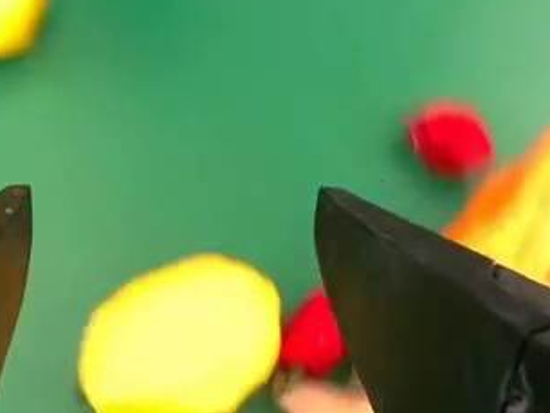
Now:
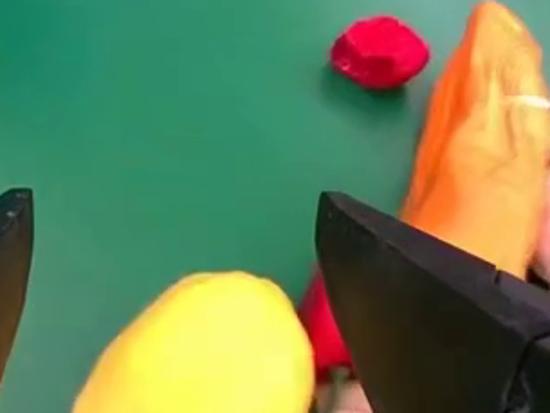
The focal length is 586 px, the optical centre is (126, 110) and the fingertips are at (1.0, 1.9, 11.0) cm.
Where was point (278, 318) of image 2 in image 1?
[260, 310]
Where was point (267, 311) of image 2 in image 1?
[250, 301]
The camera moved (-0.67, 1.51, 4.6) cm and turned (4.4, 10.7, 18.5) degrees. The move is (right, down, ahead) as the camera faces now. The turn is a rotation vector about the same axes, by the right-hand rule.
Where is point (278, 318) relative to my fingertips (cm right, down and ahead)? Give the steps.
Same point in image 1: (260, 310)
Lens distortion: small
With the camera's turn undone = (260, 310) rotated by (-4.4, -10.7, -18.5) degrees = (215, 317)
Parallax in x = 215 - 278 = -63 px
Pixels from centre = 215 - 126 = 89 px
Depth = (focal length * move right - pixels from centre * move ahead) / parallax = (586 * (-0.67) - 89 * 4.6) / (-63) = (-392.62 - 409.4) / (-63) = -802.02 / (-63) = 12.7 cm
Right of the camera = (x - centre x) * depth / focal length = (278 - 126) * 12.7 / 586 = 3.3 cm
Down from the camera = (y - centre y) * depth / focal length = (318 - 110) * 12.7 / 586 = 4.5 cm
Offset = (right, down, depth) - fingertips = (3.3, 4.5, 12.7) - (1.0, 1.9, 11.0) = (2.3, 2.6, 1.7) cm
Between the fingers? no
